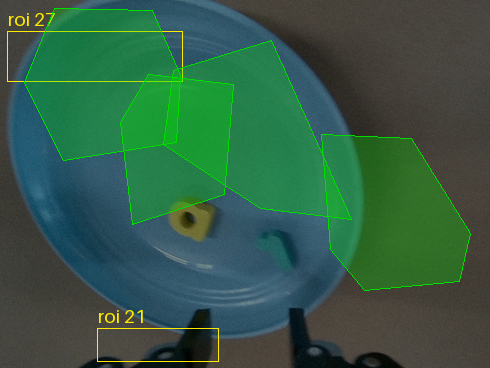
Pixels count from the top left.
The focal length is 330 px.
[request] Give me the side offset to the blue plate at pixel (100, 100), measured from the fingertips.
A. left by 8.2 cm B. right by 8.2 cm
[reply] A
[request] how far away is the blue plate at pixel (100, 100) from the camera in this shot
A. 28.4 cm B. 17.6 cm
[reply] B
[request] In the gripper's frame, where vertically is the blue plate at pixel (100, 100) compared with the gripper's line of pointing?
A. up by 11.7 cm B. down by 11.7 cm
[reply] A
